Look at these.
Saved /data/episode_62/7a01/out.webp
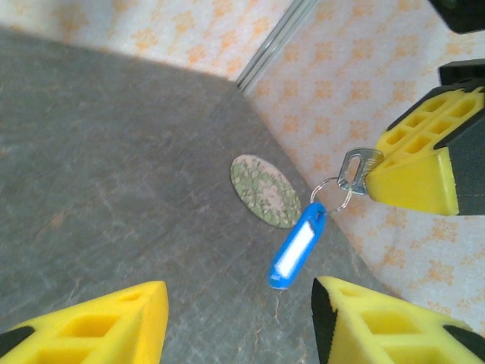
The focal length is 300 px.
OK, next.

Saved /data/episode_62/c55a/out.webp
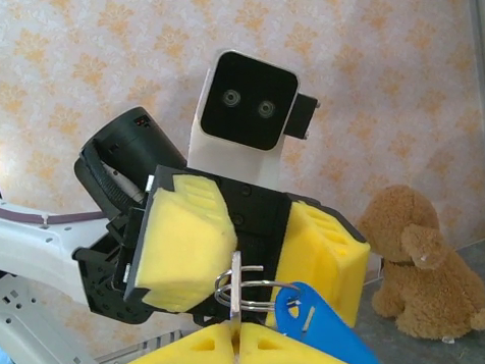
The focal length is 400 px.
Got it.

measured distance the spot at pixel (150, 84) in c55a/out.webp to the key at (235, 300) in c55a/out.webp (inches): 25.3
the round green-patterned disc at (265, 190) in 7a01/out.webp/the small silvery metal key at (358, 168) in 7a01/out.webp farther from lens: round green-patterned disc
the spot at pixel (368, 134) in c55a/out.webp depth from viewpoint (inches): 30.0
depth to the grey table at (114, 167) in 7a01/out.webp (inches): 16.4
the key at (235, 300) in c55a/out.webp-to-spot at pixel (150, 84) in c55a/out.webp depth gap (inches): 23.3
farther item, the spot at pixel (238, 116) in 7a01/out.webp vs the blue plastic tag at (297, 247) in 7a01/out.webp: spot at pixel (238, 116) in 7a01/out.webp
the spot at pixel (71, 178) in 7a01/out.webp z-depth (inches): 14.4
